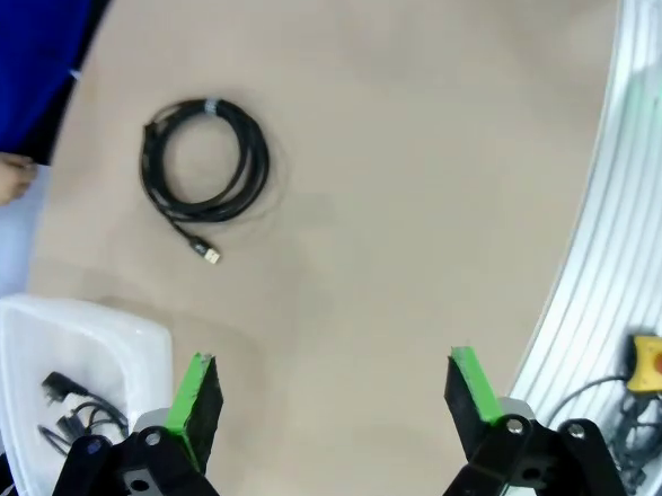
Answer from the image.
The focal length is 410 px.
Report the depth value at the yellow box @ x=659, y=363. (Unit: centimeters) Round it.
43 centimeters

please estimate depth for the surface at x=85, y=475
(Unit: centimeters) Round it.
7 centimeters

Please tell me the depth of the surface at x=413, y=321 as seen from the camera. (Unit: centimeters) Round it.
39 centimeters

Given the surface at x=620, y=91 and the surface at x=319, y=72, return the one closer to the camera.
the surface at x=319, y=72

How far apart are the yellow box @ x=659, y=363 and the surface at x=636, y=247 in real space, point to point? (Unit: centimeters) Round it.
18 centimeters

